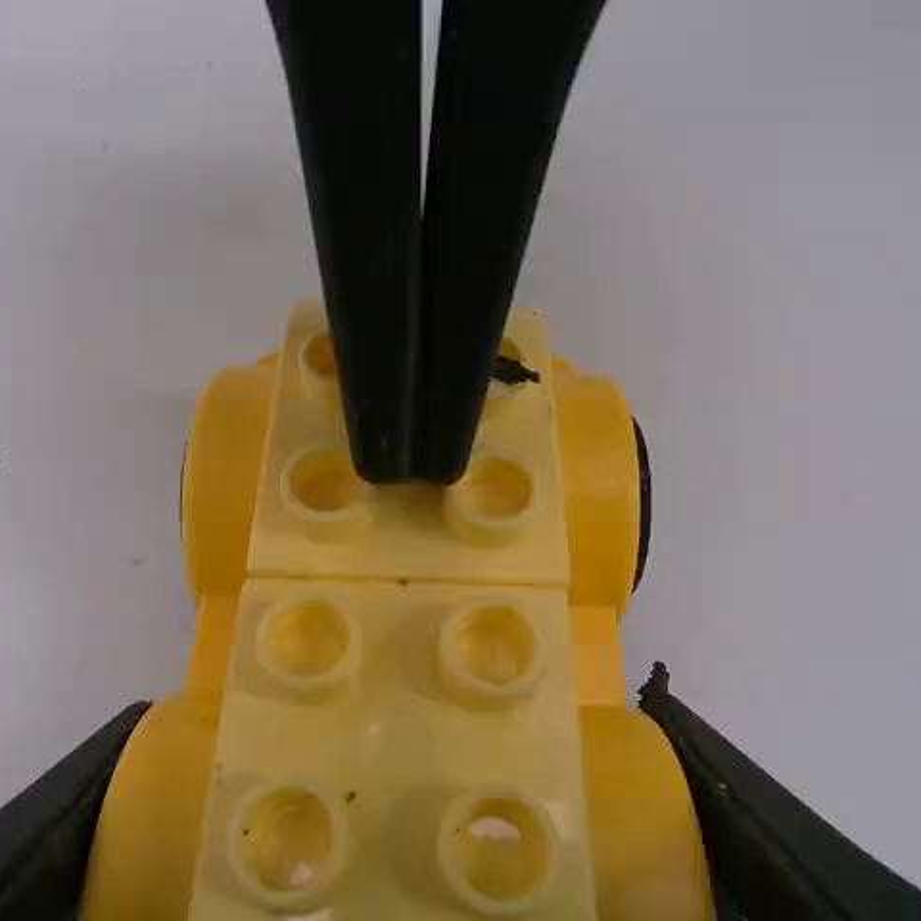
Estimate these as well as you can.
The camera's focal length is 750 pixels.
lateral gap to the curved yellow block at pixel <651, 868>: 1.9 cm right.
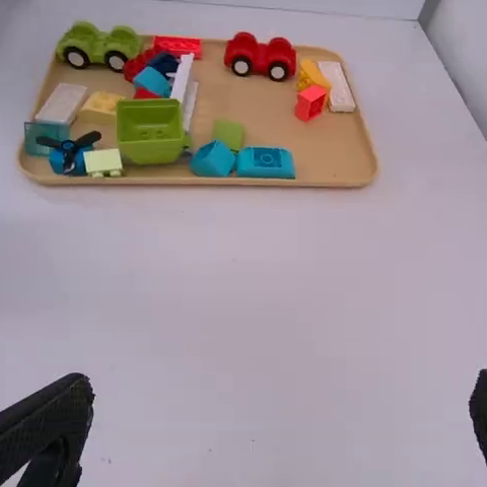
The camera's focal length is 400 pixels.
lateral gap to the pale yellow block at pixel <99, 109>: 20.3 cm left.
